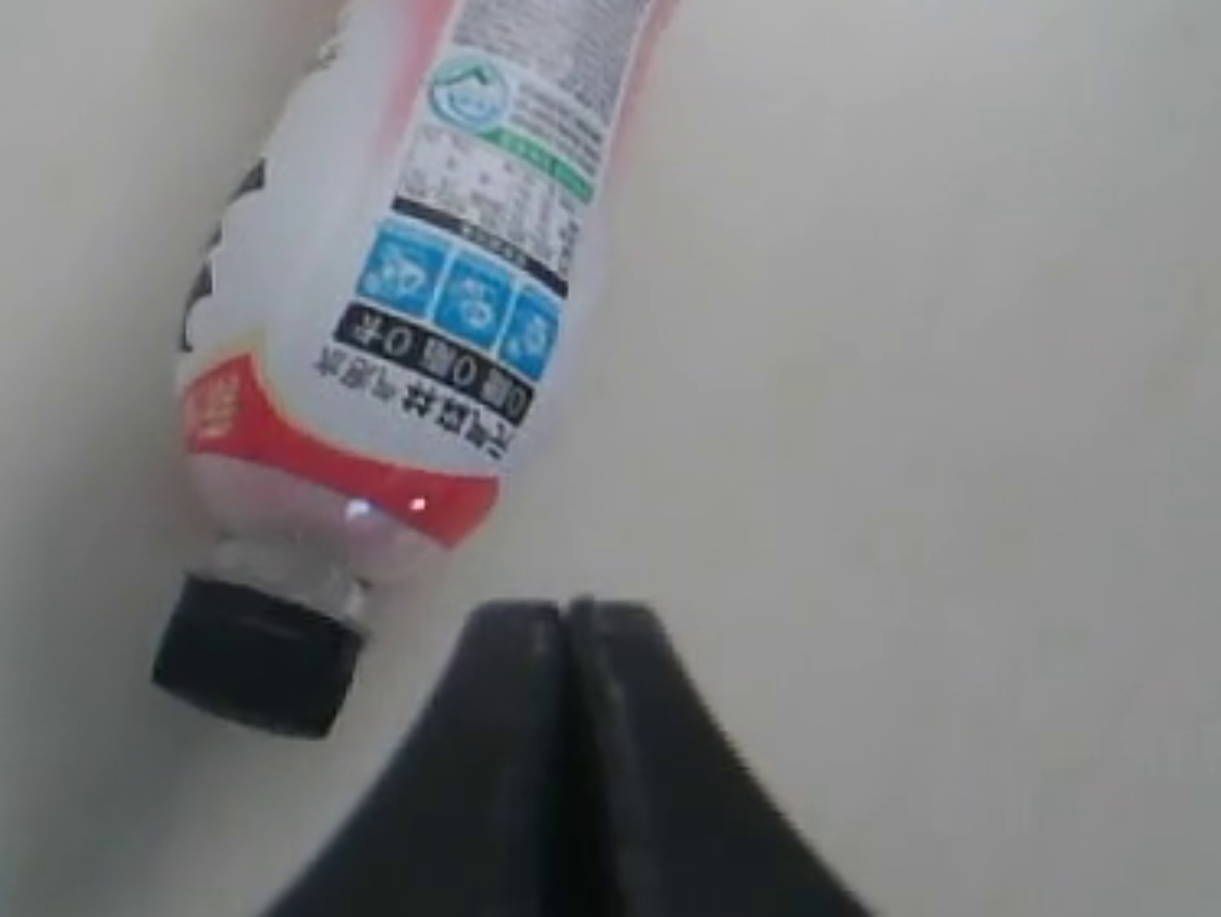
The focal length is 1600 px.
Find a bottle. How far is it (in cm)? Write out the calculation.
Location: (452, 207)
Edges: (286, 107), (589, 244)
Apparent size = √((589 − 286)² + (244 − 107)²) = 333 px
True size ≈ 5.6 cm
Distance = focal length × true size / apparent size = 1600 × 5.6 / 333 = 26.9 cm
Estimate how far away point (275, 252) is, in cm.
24.9
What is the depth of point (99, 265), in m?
0.294
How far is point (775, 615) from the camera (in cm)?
32.4
